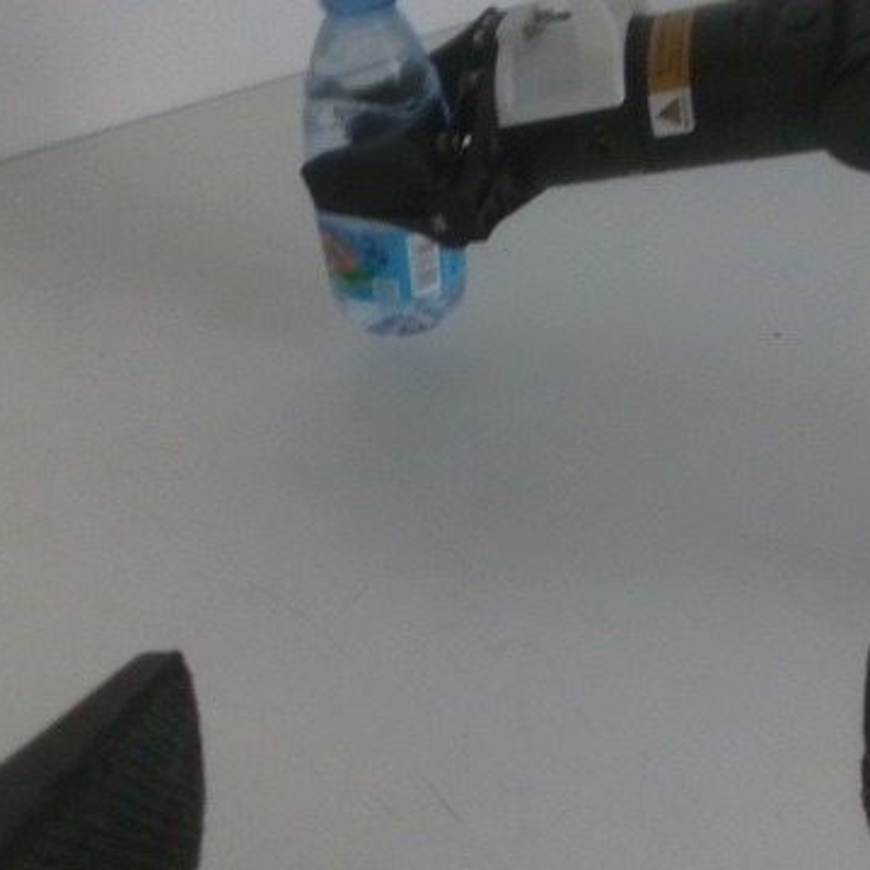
Is the label seen at (x=392, y=267) positioned to the left or right of the gripper in this frame? left
Report the depth value at the label seen at (x=392, y=267). Report lengths in m. roughly 0.463 m
